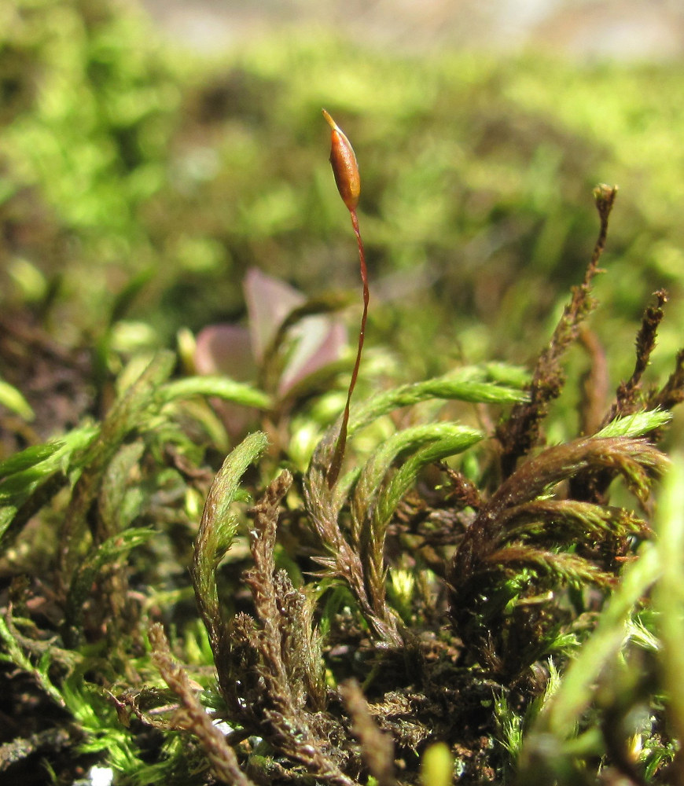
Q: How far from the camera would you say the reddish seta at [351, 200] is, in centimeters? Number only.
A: 2.9
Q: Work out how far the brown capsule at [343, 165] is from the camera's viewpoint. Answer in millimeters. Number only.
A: 28
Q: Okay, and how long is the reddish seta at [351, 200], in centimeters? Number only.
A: 1.2
